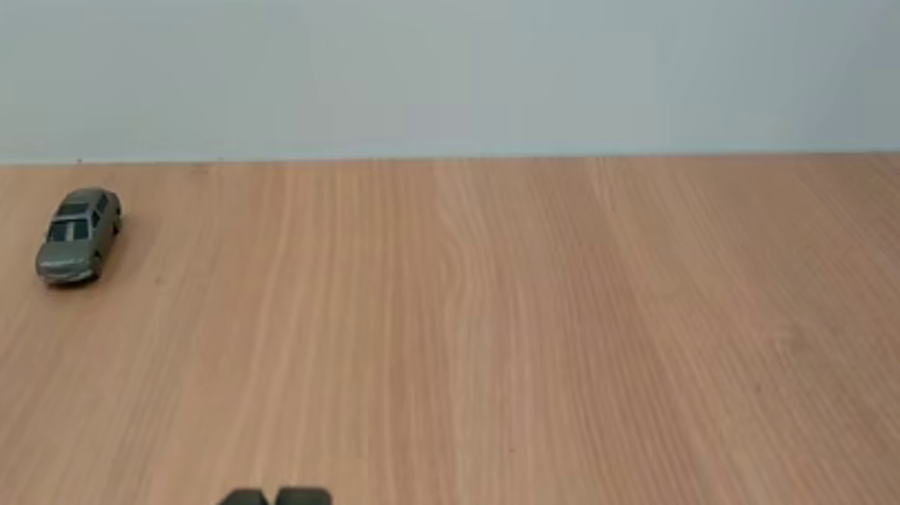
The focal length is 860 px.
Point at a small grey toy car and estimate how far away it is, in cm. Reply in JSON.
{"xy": [74, 249], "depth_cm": 38.5}
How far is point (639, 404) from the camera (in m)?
0.318
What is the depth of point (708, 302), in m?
0.369
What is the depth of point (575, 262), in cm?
39.6
